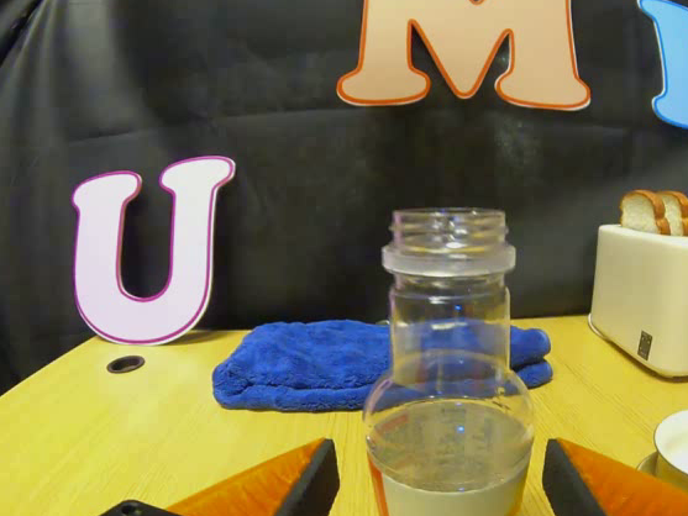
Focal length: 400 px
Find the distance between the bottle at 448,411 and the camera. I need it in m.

0.098 m.

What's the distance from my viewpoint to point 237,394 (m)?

0.331 m.

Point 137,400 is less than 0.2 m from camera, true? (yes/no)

No.

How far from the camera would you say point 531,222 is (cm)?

47.4 cm.

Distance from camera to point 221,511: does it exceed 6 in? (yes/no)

No.

